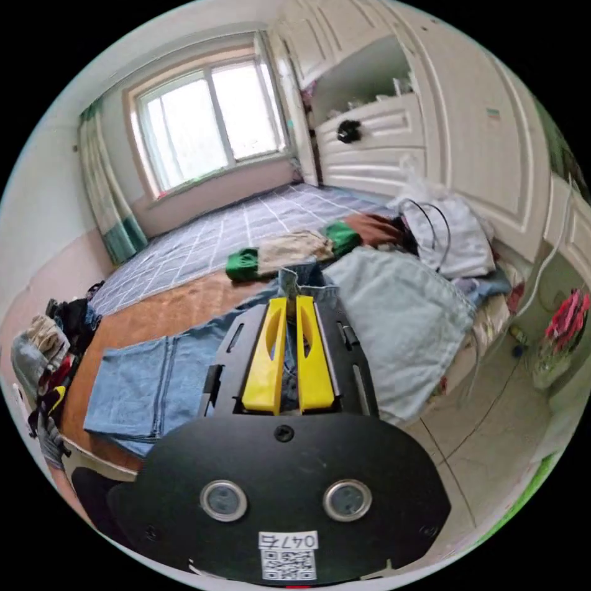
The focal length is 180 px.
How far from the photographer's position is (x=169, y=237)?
5.289 feet

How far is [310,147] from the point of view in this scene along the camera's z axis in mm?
1319

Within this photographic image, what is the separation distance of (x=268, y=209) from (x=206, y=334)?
1.299 m

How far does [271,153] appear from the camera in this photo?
2002 mm

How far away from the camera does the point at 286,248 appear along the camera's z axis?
65.6 centimetres

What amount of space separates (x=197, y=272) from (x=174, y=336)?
16.43 inches

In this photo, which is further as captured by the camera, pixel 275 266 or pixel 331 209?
pixel 331 209

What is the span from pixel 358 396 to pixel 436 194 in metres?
0.870

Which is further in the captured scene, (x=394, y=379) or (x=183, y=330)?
(x=183, y=330)

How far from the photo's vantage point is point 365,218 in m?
0.621

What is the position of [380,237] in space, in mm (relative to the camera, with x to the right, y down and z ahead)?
(284, -198, 532)

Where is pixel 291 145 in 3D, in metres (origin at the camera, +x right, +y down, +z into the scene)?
(-0.054, -1.874, 1.736)

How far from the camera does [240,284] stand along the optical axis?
62.7 cm

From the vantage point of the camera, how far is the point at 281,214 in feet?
4.018

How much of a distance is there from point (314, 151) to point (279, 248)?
4.748ft

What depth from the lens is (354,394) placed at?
0.060 meters

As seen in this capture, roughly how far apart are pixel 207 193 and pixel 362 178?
71.07 inches

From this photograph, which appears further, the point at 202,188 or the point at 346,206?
the point at 202,188

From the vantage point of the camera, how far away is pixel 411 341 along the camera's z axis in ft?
0.944

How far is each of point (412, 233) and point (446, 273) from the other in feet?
0.677

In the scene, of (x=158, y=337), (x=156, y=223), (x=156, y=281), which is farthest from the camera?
(x=156, y=223)

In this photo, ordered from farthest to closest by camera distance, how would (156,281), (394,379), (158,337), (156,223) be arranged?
(156,223), (156,281), (158,337), (394,379)

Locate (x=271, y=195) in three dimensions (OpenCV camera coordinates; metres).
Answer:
(-0.296, -1.211, 1.933)
